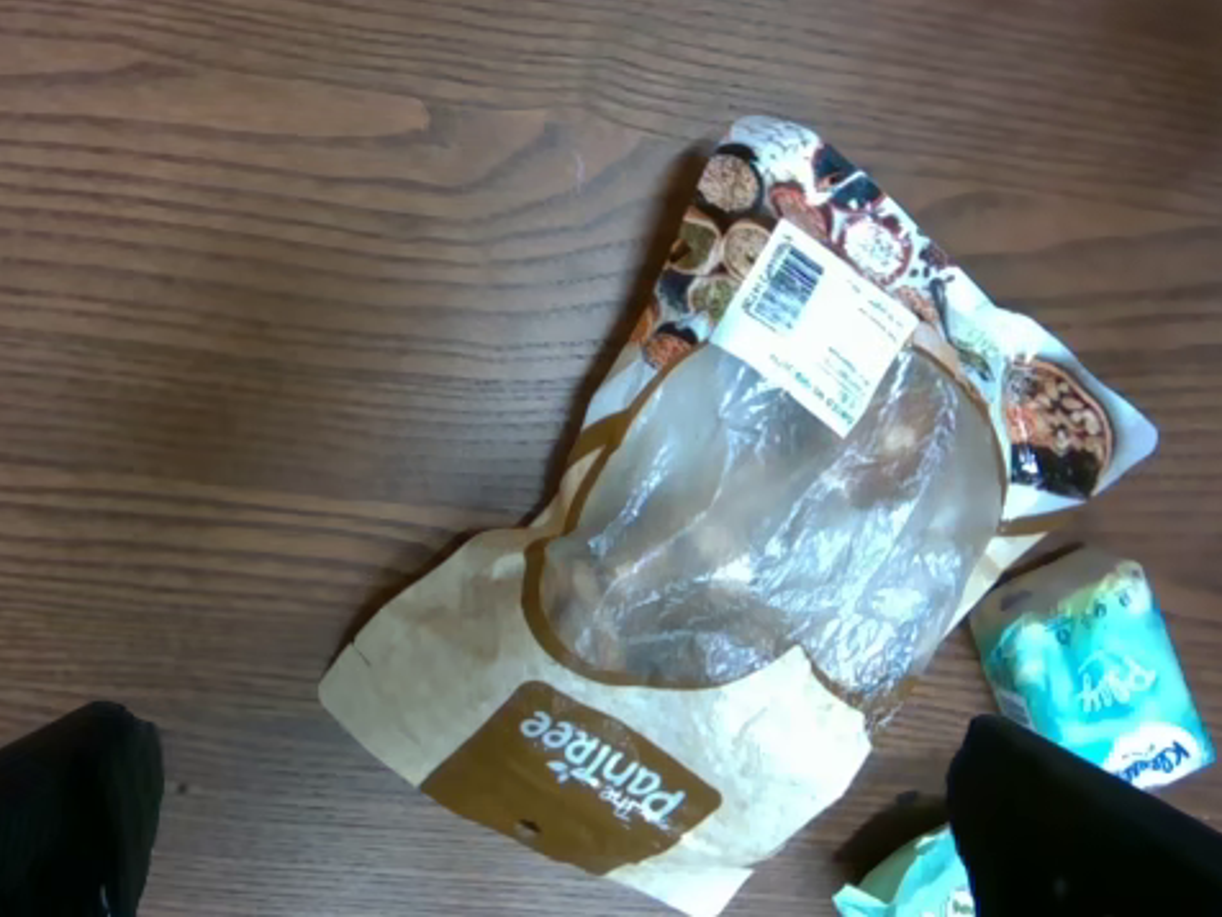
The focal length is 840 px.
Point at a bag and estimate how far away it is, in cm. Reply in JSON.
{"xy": [750, 558], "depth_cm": 21.9}
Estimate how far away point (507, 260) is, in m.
0.258
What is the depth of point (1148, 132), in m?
0.275
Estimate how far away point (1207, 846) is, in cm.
6.4
